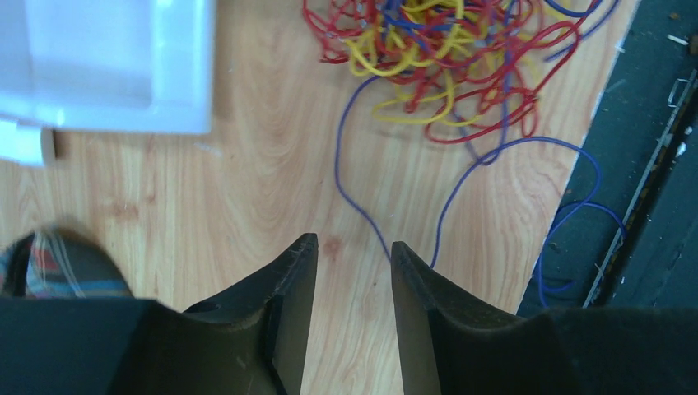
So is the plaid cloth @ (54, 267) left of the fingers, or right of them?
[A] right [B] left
B
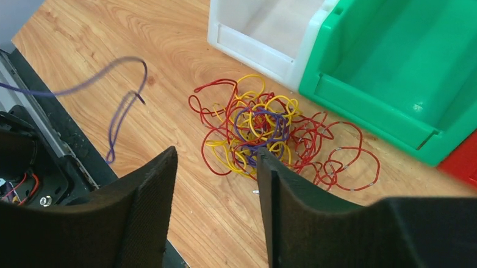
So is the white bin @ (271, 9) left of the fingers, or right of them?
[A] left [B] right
B
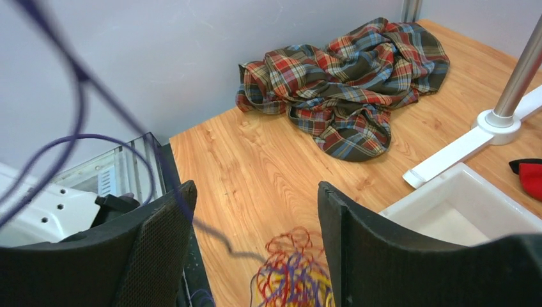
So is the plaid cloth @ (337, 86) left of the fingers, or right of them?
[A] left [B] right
B
